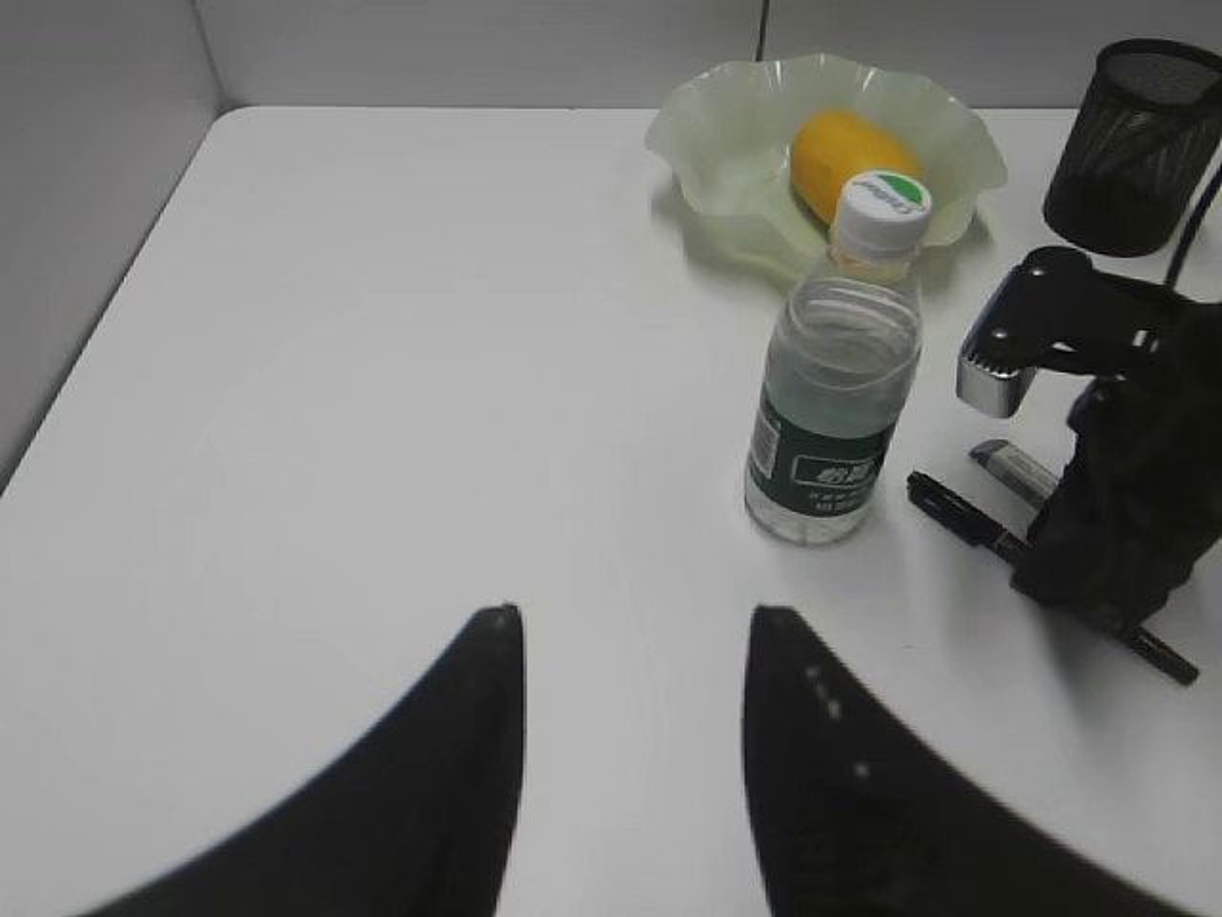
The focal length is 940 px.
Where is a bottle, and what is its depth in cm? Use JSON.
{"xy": [846, 335], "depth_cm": 33.4}
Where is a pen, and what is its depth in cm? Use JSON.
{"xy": [930, 495], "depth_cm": 43.0}
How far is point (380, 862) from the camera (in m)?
0.066
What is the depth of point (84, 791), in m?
0.340
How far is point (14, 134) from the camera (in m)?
0.450
